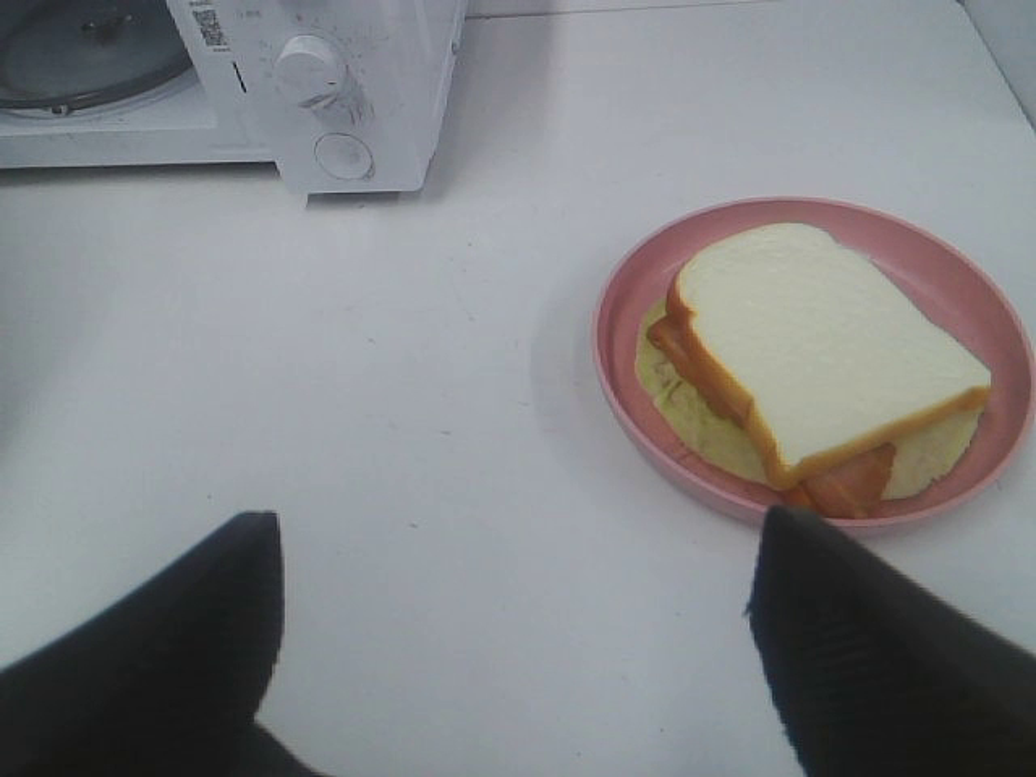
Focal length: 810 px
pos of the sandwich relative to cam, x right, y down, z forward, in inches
(4.9, 0.1, 14.6)
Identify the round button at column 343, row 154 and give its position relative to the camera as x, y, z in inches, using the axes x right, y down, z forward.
(-4.3, -5.1, 20.0)
